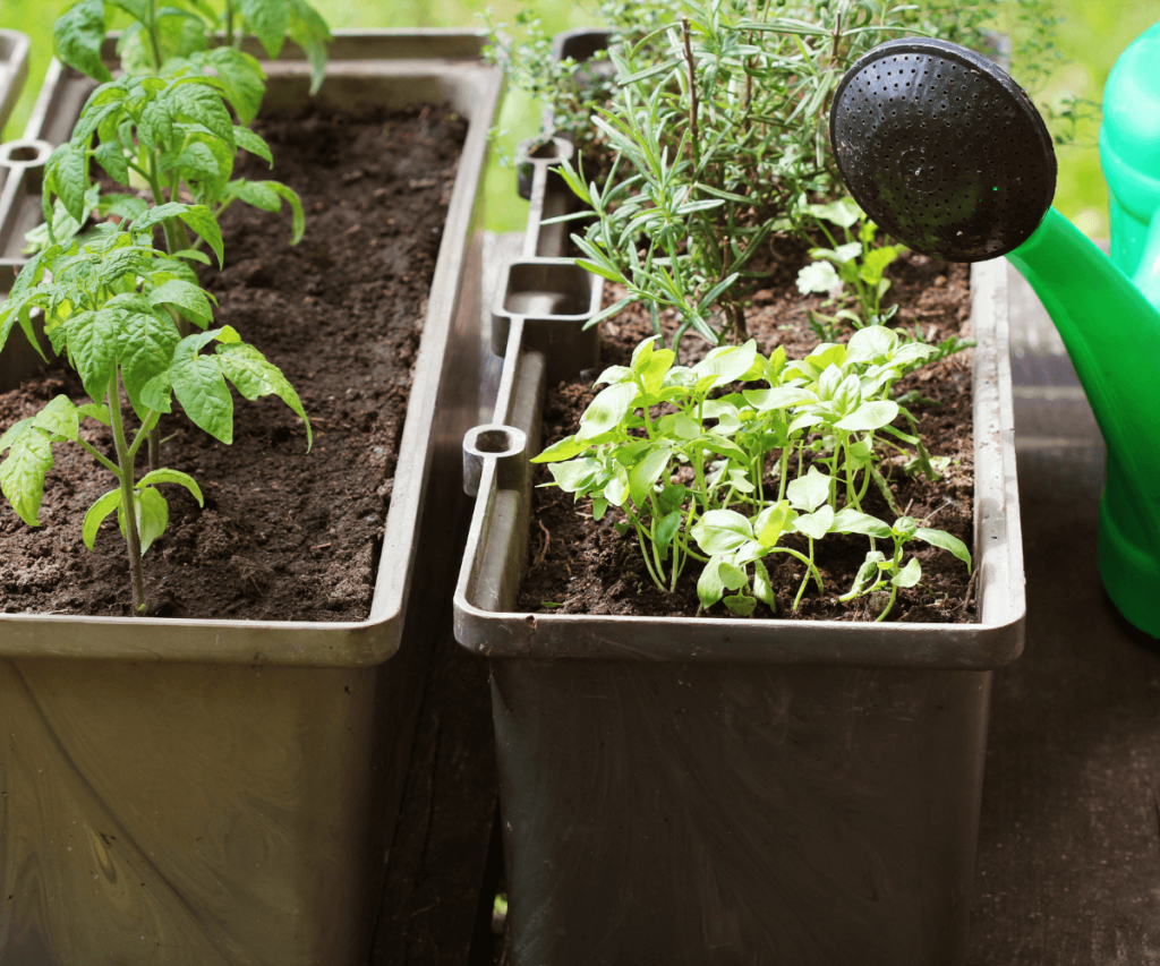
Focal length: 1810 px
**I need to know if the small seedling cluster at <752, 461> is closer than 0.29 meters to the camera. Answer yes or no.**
no

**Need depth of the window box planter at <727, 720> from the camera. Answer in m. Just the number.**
0.646

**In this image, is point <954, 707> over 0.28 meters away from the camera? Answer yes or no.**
yes

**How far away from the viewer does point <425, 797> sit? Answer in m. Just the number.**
0.815

